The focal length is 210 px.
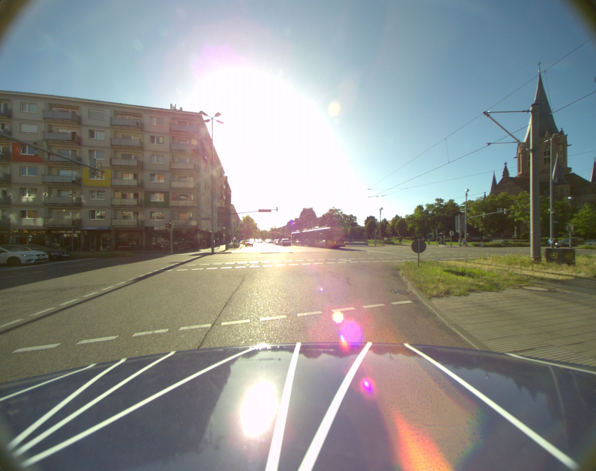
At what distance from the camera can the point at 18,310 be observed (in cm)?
538

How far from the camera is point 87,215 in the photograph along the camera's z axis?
28903 millimetres

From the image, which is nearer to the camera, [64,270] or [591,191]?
[64,270]

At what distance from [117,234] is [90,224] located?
3.19 metres

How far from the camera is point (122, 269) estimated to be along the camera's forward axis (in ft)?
38.8

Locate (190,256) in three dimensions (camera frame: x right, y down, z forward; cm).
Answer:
(-1002, 171, 1928)

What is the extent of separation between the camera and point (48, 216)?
27975mm

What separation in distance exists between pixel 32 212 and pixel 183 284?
124 feet

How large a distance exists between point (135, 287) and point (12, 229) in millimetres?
37121

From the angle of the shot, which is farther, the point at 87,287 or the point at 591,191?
the point at 591,191

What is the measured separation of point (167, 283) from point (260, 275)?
3.54 m

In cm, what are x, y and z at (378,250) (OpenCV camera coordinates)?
(873, 139, 2307)

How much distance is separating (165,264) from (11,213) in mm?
32105

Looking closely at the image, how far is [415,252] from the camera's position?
9.01 metres

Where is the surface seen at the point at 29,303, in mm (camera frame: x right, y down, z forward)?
(-7710, 1868, 5983)

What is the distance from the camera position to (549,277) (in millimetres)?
7360

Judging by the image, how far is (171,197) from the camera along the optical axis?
31200mm

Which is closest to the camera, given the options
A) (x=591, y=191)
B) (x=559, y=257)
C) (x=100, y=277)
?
(x=559, y=257)

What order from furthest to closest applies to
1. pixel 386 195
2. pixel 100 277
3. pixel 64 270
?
1. pixel 386 195
2. pixel 64 270
3. pixel 100 277

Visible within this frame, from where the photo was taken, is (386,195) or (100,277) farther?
(386,195)

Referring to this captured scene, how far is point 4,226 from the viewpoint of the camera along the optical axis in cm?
2635

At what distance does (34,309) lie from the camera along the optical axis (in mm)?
5385

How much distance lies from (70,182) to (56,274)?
2614cm
